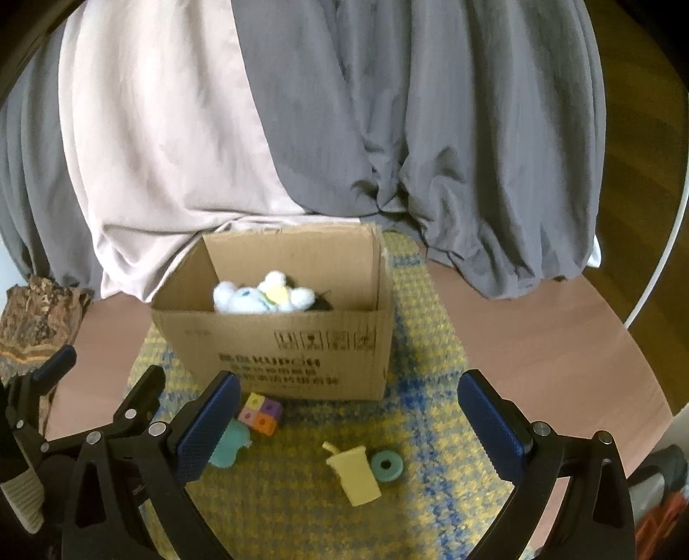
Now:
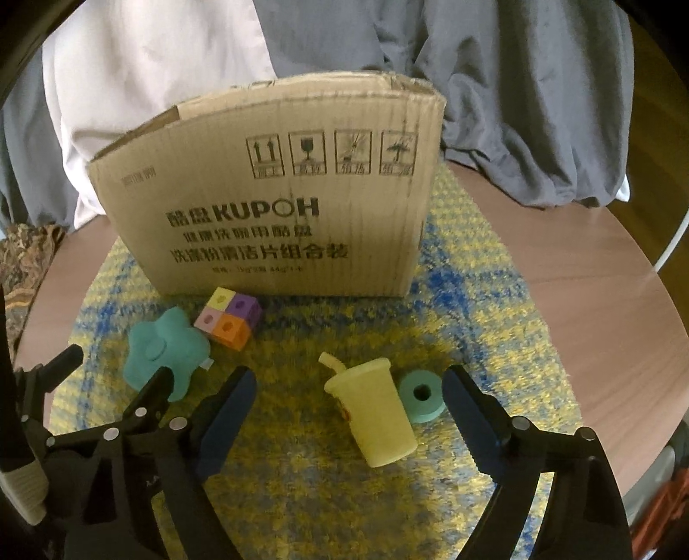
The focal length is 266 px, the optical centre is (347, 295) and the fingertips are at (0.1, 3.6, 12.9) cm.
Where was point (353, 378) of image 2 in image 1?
[343, 457]
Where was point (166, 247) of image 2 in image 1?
[216, 368]
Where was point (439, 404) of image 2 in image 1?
[397, 470]
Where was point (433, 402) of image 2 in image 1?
[392, 469]
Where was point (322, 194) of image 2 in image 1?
[321, 357]
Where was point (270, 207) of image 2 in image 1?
[290, 361]
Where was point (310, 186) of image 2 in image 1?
[314, 354]
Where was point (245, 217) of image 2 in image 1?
[273, 363]
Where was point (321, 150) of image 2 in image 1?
[319, 340]
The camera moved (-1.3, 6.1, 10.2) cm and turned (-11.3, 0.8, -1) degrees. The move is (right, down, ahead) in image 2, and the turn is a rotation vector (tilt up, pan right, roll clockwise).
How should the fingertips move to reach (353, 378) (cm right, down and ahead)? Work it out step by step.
Match in image 1: (343, 457)
Lens distortion: too large to triangulate
Estimated depth ≈ 13.5 cm
Right of the camera = (x - centre x) · depth / focal length = (353 - 347) · 13.5 / 266 = 0.3 cm
Down from the camera = (y - centre y) · depth / focal length = (378 - 295) · 13.5 / 266 = 4.2 cm
From the fingertips = (right, down, depth) - fingertips = (0.3, 4.2, 13.5) - (0.1, 3.6, 12.9) = (0.2, 0.6, 0.6) cm
Between the fingers? yes
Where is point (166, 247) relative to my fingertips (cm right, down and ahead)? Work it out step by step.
Match in image 1: (216, 368)
Lens distortion: too large to triangulate
Estimated depth ≈ 16.3 cm
Right of the camera ≈ -13.4 cm
Down from the camera ≈ -3.6 cm
From the fingertips = (right, down, depth) - fingertips = (-13.4, -3.6, 16.3) - (0.1, 3.6, 12.9) = (-13.5, -7.2, 3.4) cm
Between the fingers? no
